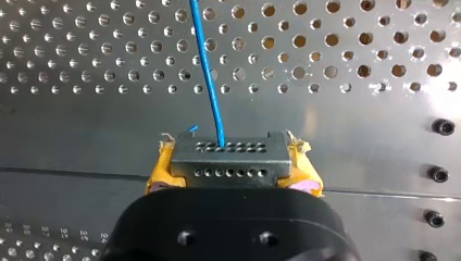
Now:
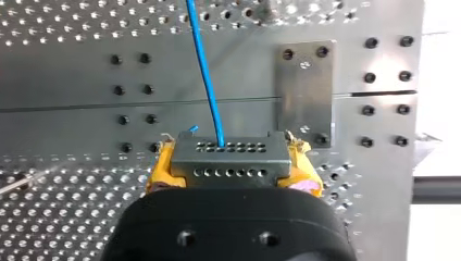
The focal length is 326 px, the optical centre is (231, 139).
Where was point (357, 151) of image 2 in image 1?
out of view
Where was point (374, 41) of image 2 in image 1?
out of view
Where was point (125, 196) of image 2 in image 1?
out of view
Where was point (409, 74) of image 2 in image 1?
out of view
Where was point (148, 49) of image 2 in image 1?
out of view
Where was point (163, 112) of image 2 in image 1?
out of view
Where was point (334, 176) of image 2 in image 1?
out of view
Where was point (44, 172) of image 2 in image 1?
out of view
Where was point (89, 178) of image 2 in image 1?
out of view
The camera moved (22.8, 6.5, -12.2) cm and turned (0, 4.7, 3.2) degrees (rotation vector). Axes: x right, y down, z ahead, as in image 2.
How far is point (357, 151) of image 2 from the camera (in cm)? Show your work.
In image 1: out of view, so can't triangulate
Depth by eye ≈ 31.6 cm
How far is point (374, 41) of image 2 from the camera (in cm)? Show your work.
In image 1: out of view, so can't triangulate
Depth by eye ≈ 29.5 cm
